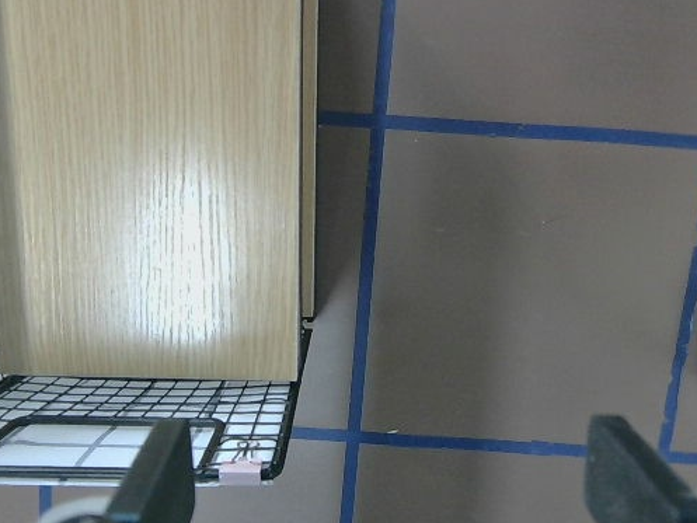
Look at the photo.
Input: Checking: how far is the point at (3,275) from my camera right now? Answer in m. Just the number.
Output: 0.404
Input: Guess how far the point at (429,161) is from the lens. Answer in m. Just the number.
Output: 0.472
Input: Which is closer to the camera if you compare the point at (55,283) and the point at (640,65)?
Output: point at (55,283)
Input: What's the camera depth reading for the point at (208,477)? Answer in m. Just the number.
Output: 0.310
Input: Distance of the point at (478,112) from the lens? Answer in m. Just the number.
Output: 0.469
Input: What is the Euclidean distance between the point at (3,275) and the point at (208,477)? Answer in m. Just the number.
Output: 0.201
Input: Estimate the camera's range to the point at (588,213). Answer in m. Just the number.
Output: 0.477
